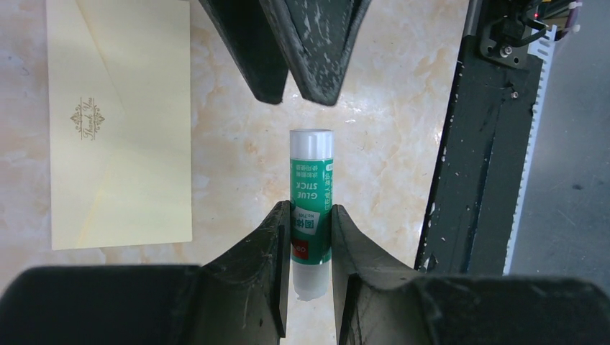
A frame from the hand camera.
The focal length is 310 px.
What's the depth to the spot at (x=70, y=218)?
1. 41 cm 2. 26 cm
2
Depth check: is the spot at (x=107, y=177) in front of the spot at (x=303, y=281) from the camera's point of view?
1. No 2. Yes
1
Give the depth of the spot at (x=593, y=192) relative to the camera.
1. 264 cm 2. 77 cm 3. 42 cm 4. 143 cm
3
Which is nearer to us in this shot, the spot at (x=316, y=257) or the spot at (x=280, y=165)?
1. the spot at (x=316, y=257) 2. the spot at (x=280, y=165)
1
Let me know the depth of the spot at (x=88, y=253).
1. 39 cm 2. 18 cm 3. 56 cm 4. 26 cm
4
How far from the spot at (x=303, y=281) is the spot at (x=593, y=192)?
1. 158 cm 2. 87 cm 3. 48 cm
3
